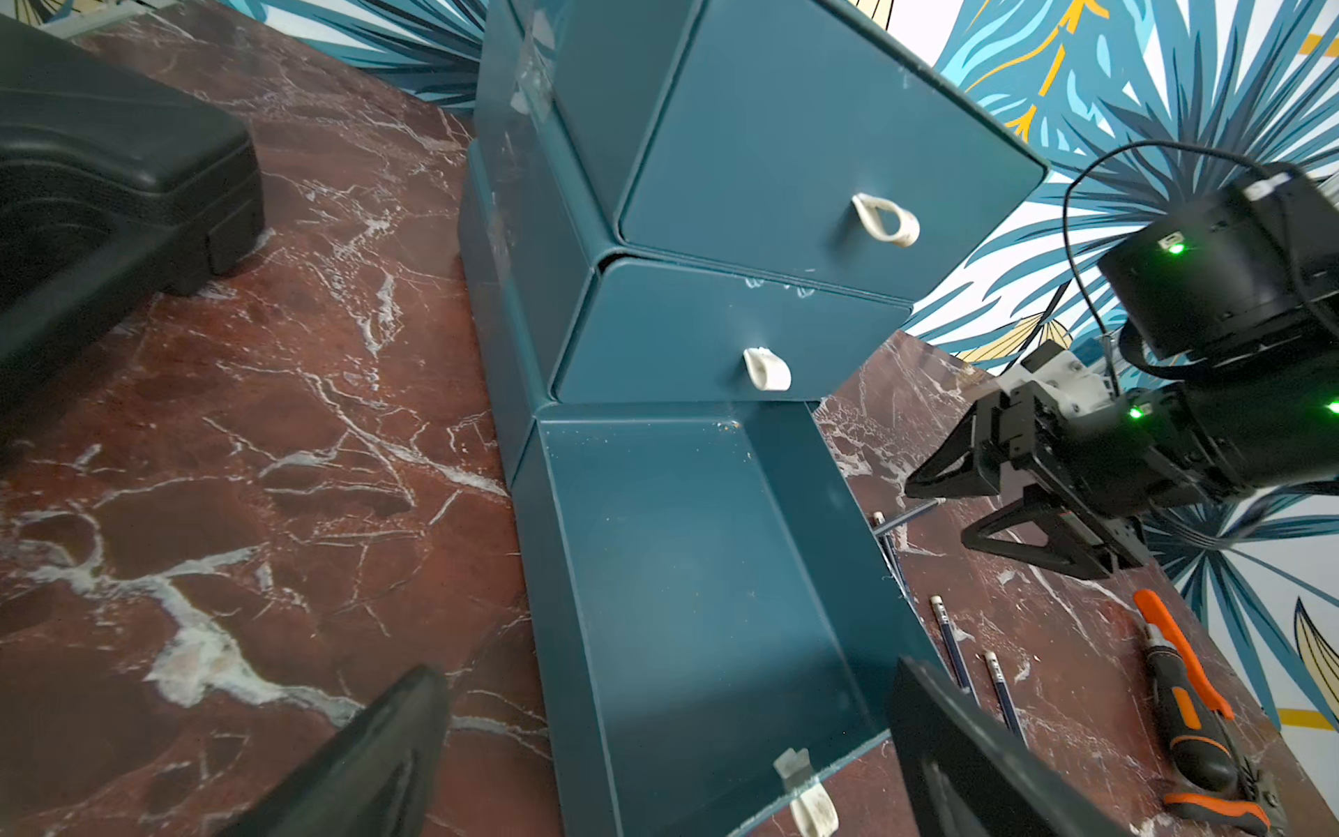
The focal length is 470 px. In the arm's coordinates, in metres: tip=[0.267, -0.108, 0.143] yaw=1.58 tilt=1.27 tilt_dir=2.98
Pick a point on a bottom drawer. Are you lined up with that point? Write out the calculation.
Bottom drawer: pixel (727, 626)
Going straight down, the gripper lands at: (502, 781)
Gap right in the picture ≈ 0.105 m
Gap up in the picture ≈ 0.072 m
Picture right, in the arm's axes = (cos(yaw), sin(yaw)) = (cos(1.58), sin(1.58)) = (-0.009, 1.000)
Picture up, in the arm's axes = (-sin(yaw), cos(yaw)) = (-1.000, -0.009)
Move = gap right × picture right + gap up × picture up = 0.105 × (-0.009, 1.000) + 0.072 × (-1.000, -0.009) = (-0.073, 0.104) m
Goal = tip + move = (0.267, -0.108) + (-0.073, 0.104) = (0.194, -0.004) m
Length of the move = √((-0.073)² + 0.104²) = 0.127 m
Lined up (within 0.02 m)? 0.127 ≥ 0.02, so no
